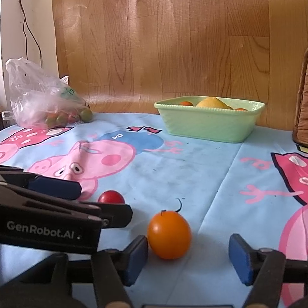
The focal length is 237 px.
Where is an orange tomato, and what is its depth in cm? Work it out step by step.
Position in the image: (169, 235)
Endpoints: (169, 210), (169, 259)
Size in the image = 259 - 210 = 49 px
True size: about 3.3 cm
Distance = focal length * true size / size in the image = 237 * 3.3 / 49 = 16.0 cm
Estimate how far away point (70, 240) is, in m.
0.107
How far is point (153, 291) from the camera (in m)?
0.131
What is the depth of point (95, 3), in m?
0.485
